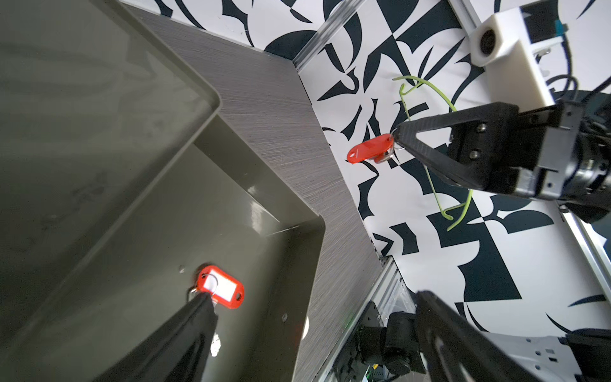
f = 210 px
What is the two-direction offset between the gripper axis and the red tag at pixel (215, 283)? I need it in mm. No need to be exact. 84 mm to the left, then 67 mm down.
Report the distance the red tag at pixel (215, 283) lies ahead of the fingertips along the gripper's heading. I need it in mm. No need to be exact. Around 66 mm.
